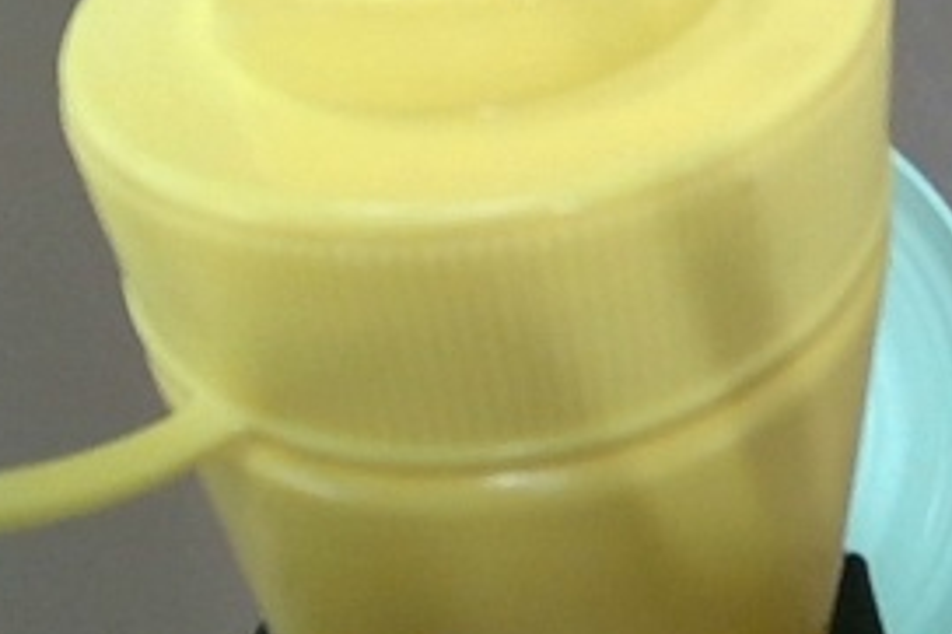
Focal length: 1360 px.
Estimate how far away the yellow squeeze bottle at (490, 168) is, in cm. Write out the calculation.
Real span: about 5.2 cm
Opposite edges: (82, 168), (890, 168)
Span in the image = 890 - 82 = 808 px
Depth = focal length * real span / span in the image = 1360 * 5.2 / 808 = 8.8 cm
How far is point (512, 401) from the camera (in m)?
0.083
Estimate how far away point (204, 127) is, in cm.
8.0
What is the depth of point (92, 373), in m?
0.440
